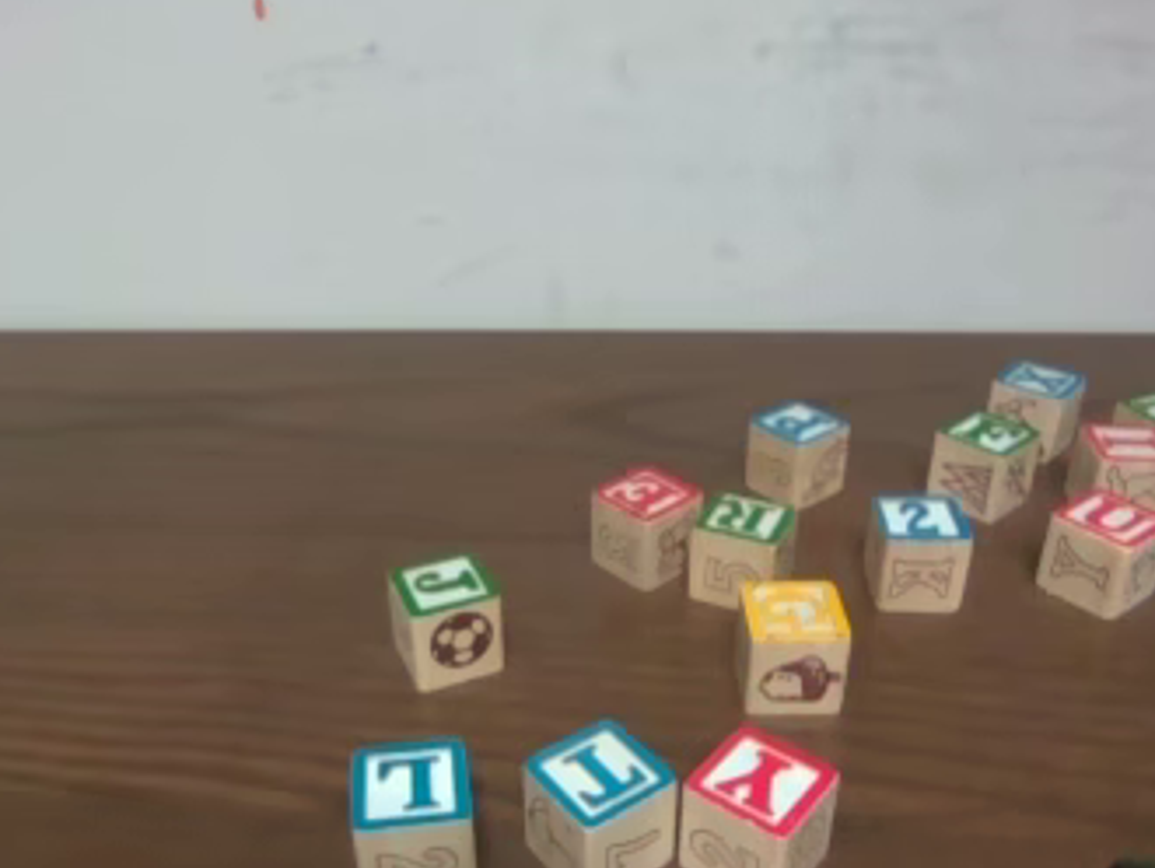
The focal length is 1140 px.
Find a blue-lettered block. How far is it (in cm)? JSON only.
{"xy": [411, 775], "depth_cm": 29.7}
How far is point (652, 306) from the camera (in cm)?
61.0
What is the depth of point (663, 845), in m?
0.301
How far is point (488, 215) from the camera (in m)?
0.593
